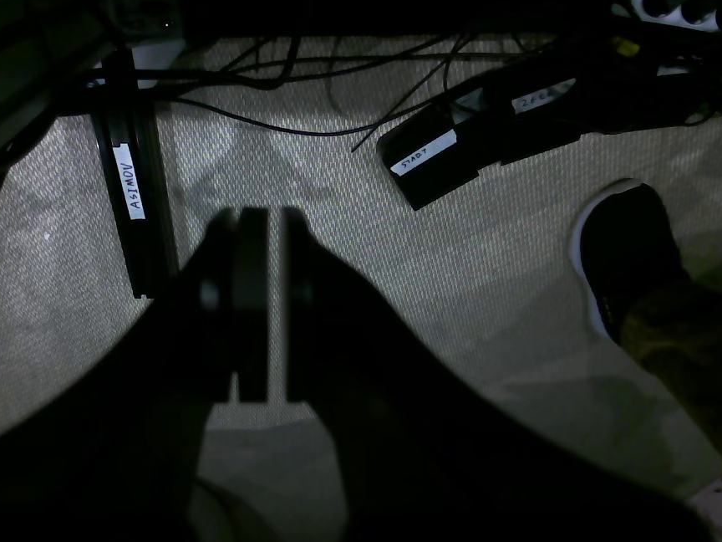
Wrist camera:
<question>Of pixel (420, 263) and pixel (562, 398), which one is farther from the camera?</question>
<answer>Pixel (562, 398).</answer>
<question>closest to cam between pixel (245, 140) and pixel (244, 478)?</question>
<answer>Pixel (245, 140) sits closer.</answer>
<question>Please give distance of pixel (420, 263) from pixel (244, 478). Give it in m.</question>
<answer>The distance is about 0.571 m.</answer>
